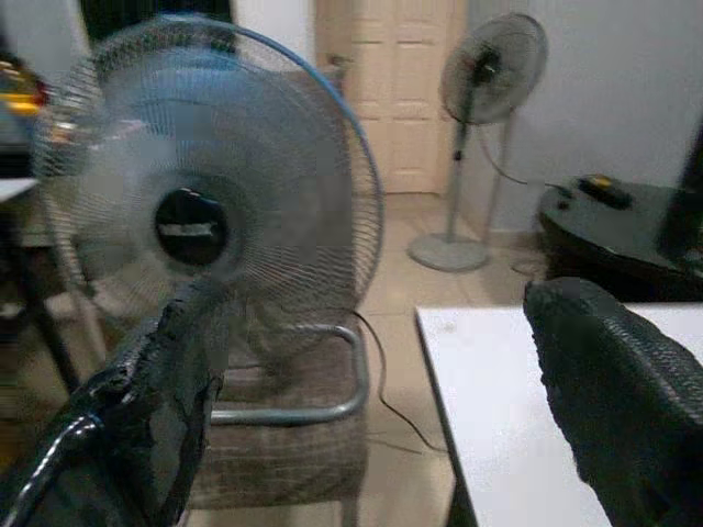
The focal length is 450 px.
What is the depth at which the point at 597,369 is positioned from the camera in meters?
0.074

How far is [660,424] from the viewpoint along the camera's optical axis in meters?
0.061

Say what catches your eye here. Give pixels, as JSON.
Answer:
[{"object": "pedestal fan", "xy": [488, 66]}]

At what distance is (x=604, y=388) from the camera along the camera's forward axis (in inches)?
2.84

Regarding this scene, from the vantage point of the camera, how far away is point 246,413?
586 mm

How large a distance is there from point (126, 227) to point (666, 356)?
53.6 centimetres

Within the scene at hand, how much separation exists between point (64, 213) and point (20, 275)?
15.34 inches

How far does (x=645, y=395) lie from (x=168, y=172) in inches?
19.65

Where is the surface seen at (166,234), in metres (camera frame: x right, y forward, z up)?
(-0.209, 0.498, 0.027)

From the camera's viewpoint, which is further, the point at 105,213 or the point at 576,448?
the point at 105,213

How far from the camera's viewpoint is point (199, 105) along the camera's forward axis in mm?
468

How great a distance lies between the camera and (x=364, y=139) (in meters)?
0.477

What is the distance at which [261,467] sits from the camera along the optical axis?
0.570 metres

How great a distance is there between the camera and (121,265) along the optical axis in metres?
0.524

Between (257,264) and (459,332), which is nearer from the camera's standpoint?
(459,332)

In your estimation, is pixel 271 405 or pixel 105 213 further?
pixel 271 405

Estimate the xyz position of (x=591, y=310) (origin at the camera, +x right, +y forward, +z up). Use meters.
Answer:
(0.042, 0.078, -0.009)

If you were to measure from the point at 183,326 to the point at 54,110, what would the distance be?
53.0 centimetres
